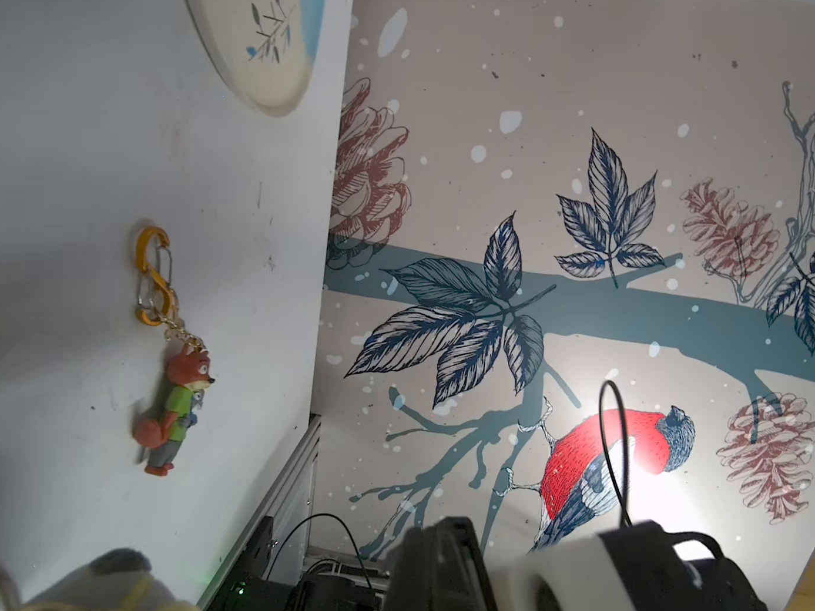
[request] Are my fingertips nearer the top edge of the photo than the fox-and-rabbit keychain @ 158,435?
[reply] no
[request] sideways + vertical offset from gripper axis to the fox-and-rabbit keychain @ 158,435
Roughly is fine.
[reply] left 164 millimeters, down 75 millimeters
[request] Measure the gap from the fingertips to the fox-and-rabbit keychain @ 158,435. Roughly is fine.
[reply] 217 millimeters
